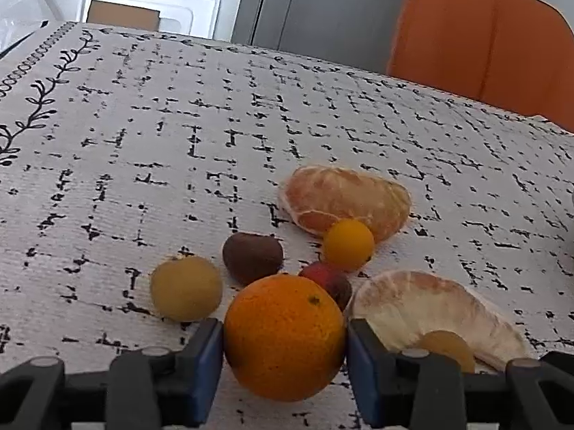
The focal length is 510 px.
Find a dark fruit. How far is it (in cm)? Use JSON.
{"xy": [252, 258], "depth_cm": 21.3}
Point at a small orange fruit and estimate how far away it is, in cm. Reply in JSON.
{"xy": [282, 325], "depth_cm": 13.7}
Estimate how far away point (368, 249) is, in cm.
24.1
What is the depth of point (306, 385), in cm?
13.7
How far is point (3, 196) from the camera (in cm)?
21.7
